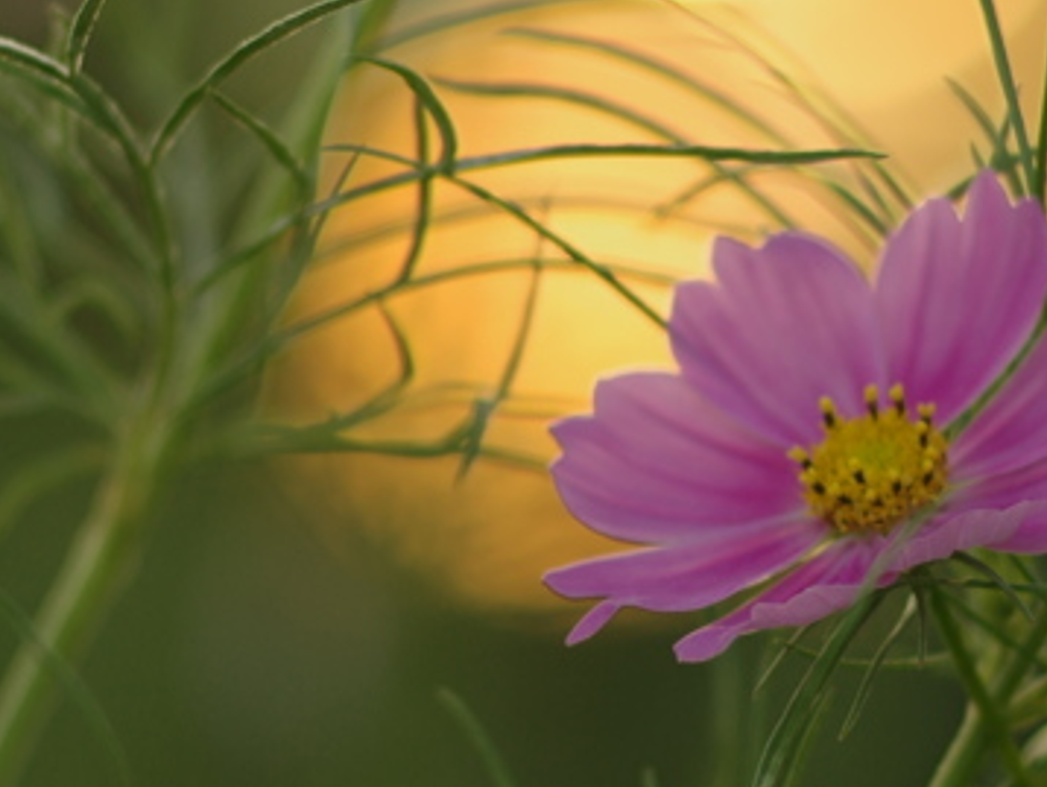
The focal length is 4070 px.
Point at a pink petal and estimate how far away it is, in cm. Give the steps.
Pixel: (679, 569)
Endpoints: (557, 592), (814, 533)
Apparent span = √((814 - 557)² + (592 - 533)²) = 264 px
True span ≈ 2.9 cm
Distance = focal length · true span / apparent span = 4070 · 2.9 / 264 = 44.7 cm
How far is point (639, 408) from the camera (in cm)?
45.7
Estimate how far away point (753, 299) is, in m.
0.451
